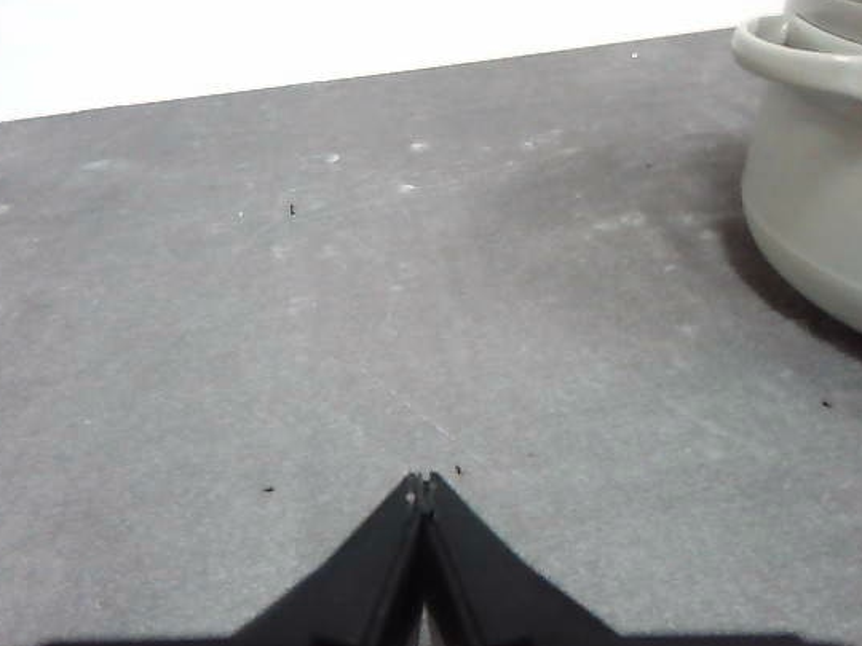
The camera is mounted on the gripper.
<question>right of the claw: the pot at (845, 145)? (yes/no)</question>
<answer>yes</answer>
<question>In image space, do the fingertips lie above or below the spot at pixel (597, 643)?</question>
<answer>In the photo, the fingertips are above the spot at pixel (597, 643).</answer>
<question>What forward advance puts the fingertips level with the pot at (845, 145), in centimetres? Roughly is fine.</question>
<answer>About 16 cm, forward only.</answer>
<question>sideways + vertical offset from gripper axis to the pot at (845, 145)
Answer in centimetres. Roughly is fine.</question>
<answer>The gripper should go 16 cm to the right and 5 cm up.</answer>
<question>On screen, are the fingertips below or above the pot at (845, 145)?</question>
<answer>The fingertips appear below the pot at (845, 145) in the frame.</answer>
